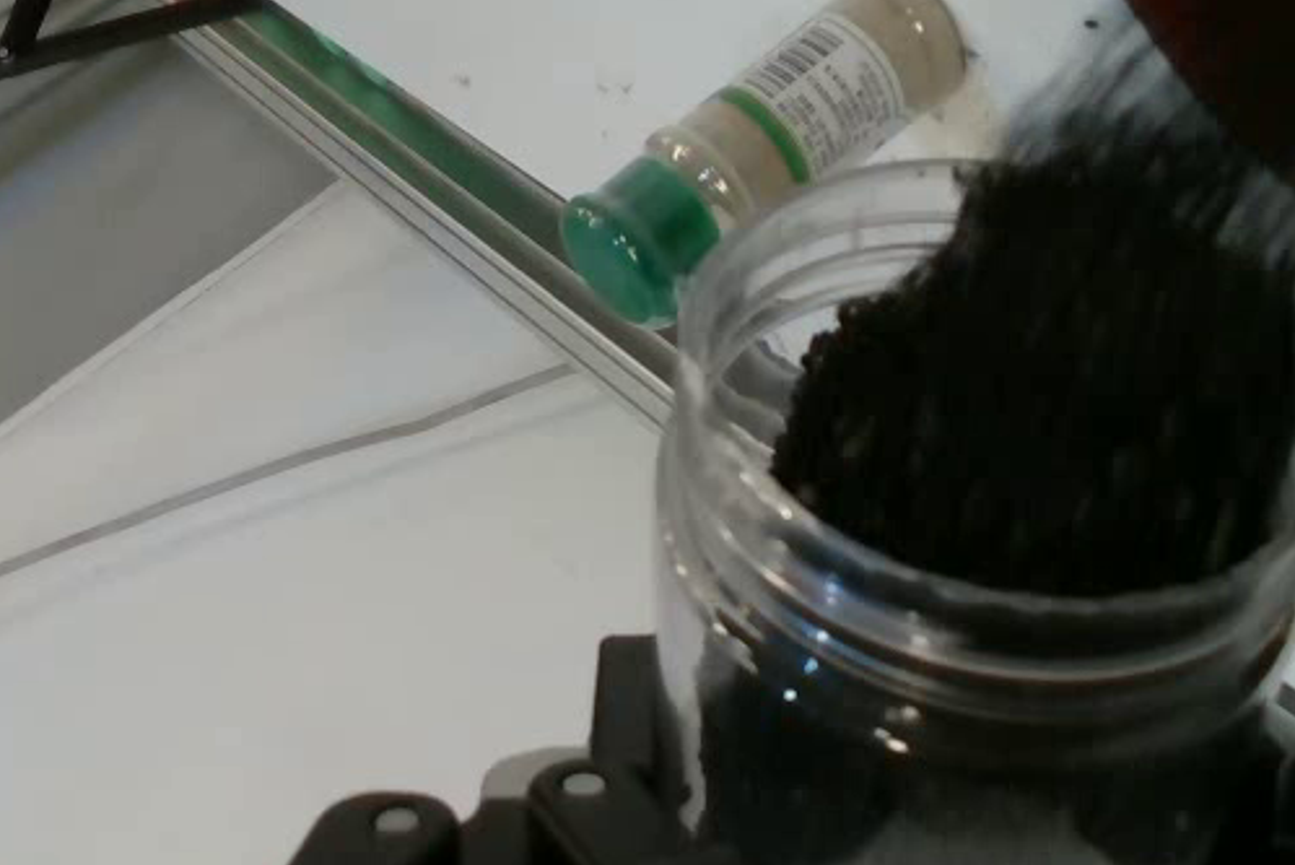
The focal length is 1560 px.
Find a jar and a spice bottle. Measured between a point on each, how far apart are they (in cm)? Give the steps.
Jar: at (984, 702), depth ≈ 14.0 cm
Spice bottle: at (873, 61), depth ≈ 37.9 cm
Offset in the image plane ≈ 11.9 cm
Depth offset = 37.9 − 14.0 = 23.9 cm
Total distance = √(offset in the image plane² + depth offset²) = √(11.9² + 23.9²) = 26.7 cm
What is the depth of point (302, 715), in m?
0.810
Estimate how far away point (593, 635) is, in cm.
79.2
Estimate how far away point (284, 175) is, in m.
1.098
